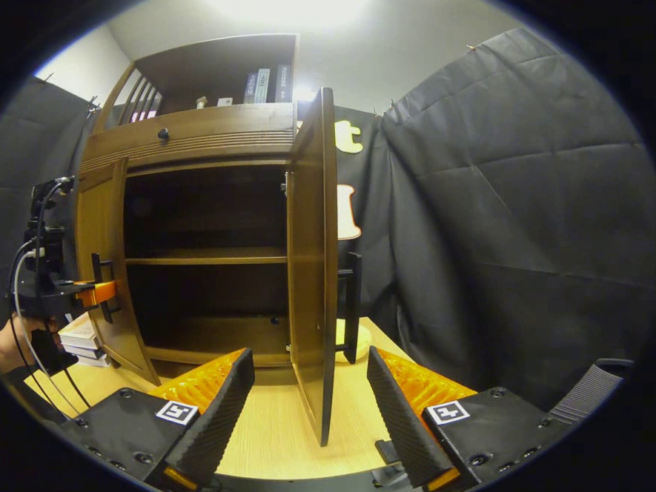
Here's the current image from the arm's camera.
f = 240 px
How far does the shoe cabinet at pixel (192, 139) lie from the point of view of this shot in m? Roughly is fine. Number only.
0.41
what depth is the light wooden table at pixel (273, 432) at
Report lengths in m. Roughly is fine. Number only.
0.34
Judge whether the spot at pixel (388, 78) lies more than 0.8 meters away from the camera. (Y/N)
Y
Which of the spot at pixel (348, 209) or the spot at pixel (223, 110) is the shorter distance from the camera?
spot at pixel (223, 110)
i need the depth for the spot at pixel (432, 394)
Report lengths in m. Roughly is fine. Number only.
0.08
Between the spot at pixel (131, 381) and the shoe cabinet at pixel (192, 139), how far is it in m? Roughly is fine. Number only.
0.75
